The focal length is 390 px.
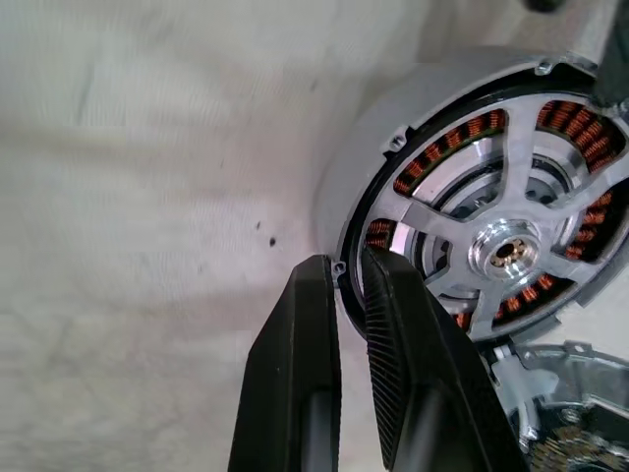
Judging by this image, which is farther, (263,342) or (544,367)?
(544,367)

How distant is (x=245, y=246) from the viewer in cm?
12.3

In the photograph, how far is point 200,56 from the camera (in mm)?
98

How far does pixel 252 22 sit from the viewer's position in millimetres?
99

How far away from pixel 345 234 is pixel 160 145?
2.14 inches

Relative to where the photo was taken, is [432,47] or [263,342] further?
[432,47]

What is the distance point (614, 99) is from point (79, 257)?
0.14 m

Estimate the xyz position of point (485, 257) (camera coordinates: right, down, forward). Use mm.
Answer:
(50, 6, 110)

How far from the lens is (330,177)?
0.12 m

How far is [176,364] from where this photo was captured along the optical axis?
13.3 centimetres

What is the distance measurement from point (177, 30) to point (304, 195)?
0.186 ft

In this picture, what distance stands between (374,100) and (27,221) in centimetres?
10.2

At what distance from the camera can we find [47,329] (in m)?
0.11

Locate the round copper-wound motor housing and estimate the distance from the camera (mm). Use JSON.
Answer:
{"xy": [393, 167], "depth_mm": 97}

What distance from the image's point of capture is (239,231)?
0.396 feet

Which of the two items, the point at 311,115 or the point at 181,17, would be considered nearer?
the point at 181,17

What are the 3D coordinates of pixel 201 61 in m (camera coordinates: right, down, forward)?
(-0.027, -0.045, 0.098)

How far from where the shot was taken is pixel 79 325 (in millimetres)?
112
